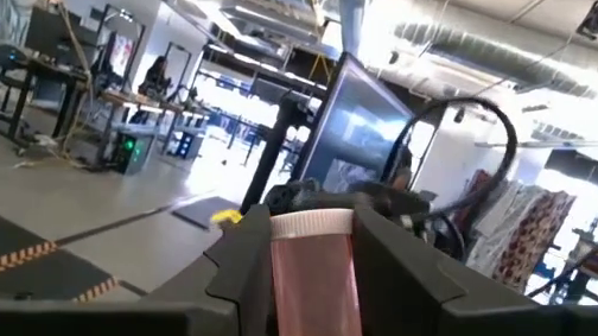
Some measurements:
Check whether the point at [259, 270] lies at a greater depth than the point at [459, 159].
No.
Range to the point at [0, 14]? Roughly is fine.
About 462 cm.
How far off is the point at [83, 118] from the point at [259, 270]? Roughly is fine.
About 482 cm.
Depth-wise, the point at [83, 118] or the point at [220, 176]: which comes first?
The point at [83, 118].
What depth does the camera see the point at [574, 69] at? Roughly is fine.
About 384 cm.
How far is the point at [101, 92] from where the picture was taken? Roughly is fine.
About 417 cm.
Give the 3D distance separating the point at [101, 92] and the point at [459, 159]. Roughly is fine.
About 492 cm.
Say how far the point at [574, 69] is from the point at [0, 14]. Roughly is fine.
About 662 cm.
